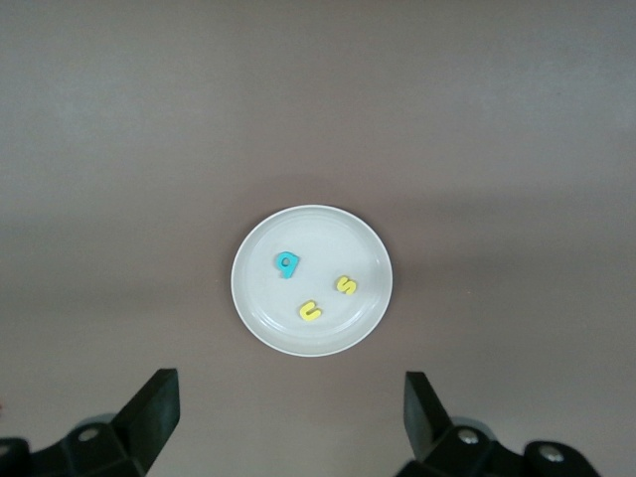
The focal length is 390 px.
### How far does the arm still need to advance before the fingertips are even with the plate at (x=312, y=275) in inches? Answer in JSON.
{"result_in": 12.8}

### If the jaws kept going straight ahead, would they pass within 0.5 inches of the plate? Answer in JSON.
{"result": false}

